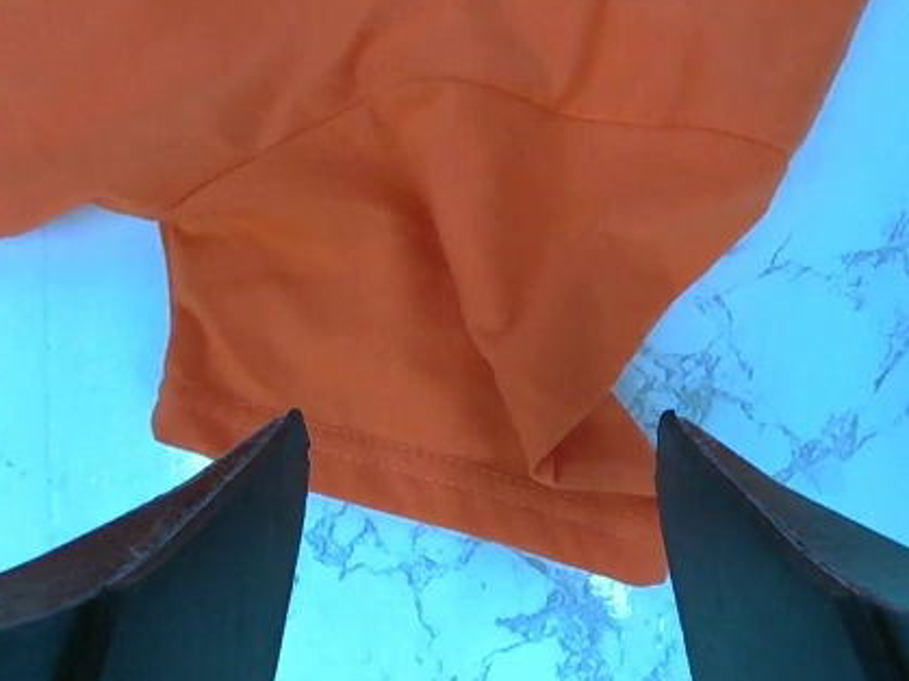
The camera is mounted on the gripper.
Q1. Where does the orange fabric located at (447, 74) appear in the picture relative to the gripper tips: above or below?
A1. Above.

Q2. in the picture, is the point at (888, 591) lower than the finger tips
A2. Yes.

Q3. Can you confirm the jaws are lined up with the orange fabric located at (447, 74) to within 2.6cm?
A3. Yes.

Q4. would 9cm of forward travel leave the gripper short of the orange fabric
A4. Yes.

